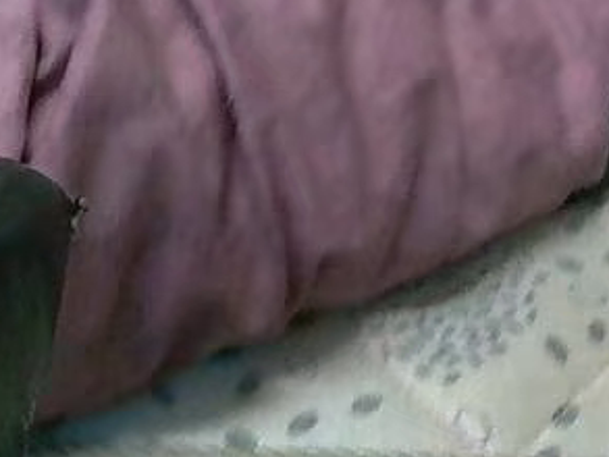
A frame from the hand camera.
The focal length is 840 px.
Say whether the spot at pixel (235, 59) sits closer to the lens than the spot at pixel (562, 337) does. True or false?
=> True.
Judging by depth only, is the spot at pixel (319, 59) nearer to the viewer than the spot at pixel (94, 121)? True or false?
=> False.
Estimate how far from the lens the spot at pixel (483, 296) is.
=> 253 millimetres.
What's the as-the-crow-flies distance from the spot at pixel (483, 296) to the spot at pixel (94, 121)?
=> 133 millimetres.
